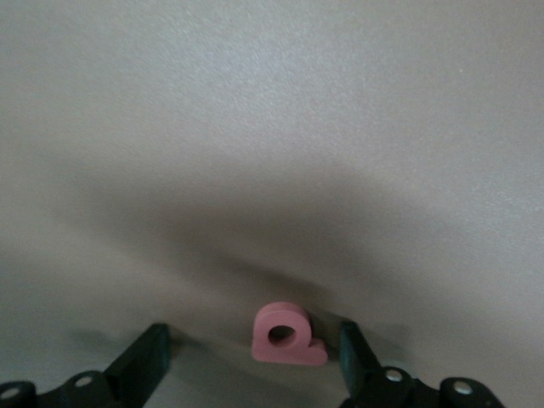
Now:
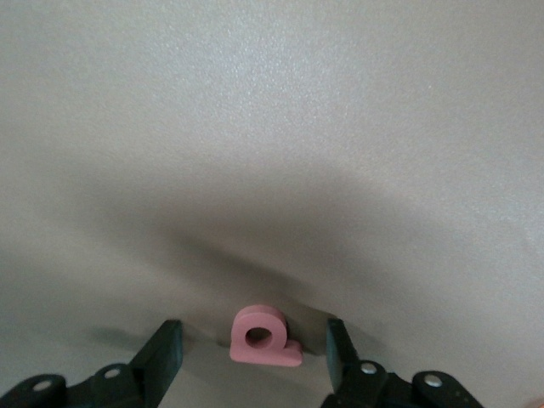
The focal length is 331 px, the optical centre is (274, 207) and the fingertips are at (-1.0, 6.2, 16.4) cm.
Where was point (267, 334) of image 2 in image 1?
[290, 333]
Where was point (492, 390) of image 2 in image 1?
[522, 398]
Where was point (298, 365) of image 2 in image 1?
[323, 365]
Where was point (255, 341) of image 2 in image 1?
[277, 339]
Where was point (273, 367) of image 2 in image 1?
[296, 367]
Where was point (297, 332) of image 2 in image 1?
[322, 331]
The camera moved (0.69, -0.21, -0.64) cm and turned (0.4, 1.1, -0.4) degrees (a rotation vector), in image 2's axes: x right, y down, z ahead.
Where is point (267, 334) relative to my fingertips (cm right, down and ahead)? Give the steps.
In image 1: (290, 333)
Lens distortion: small
Corrected for the turn = (290, 333) rotated by (-0.4, -1.1, 0.4) degrees = (283, 336)
Shift in x = 283 − 267 = 16 px
Pixels from centre = 283 − 274 = 9 px
Depth = (focal length × move right − pixels from centre × move ahead) ÷ shift = (331 × 0.69 − 9 × (-0.64)) ÷ 16 = (228.39 − (-5.76)) ÷ 16 = 234.15 ÷ 16 = 14.6 cm
Right of the camera = (x − centre x) × depth ÷ focal length = (267 − 274) × 14.6 ÷ 331 = -0.3 cm
Down from the camera = (y − centre y) × depth ÷ focal length = (334 − 207) × 14.6 ÷ 331 = 5.6 cm
From the fingertips = (right, down, depth) − fingertips = (-0.3, 5.6, 14.6) − (-1.0, 6.2, 16.4) = (0.7, -0.6, -1.8) cm
Between the fingers? yes
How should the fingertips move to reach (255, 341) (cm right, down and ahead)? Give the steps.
In image 1: (277, 339)
Lens distortion: small
Corrected for the turn = (277, 339) rotated by (-0.4, -1.1, 0.4) degrees = (270, 342)
Shift in x = 270 − 255 = 15 px
Pixels from centre = 270 − 274 = -4 px
Depth = (focal length × move right − pixels from centre × move ahead) ÷ shift = (331 × 0.69 − (-4) × (-0.64)) ÷ 15 = (228.39 − 2.56) ÷ 15 = 225.83 ÷ 15 = 15.1 cm
Right of the camera = (x − centre x) × depth ÷ focal length = (255 − 274) × 15.1 ÷ 331 = -0.9 cm
Down from the camera = (y − centre y) × depth ÷ focal length = (341 − 207) × 15.1 ÷ 331 = 6.1 cm
From the fingertips = (right, down, depth) − fingertips = (-0.9, 6.1, 15.1) − (-1.0, 6.2, 16.4) = (0.1, -0.1, -1.3) cm
Between the fingers? yes
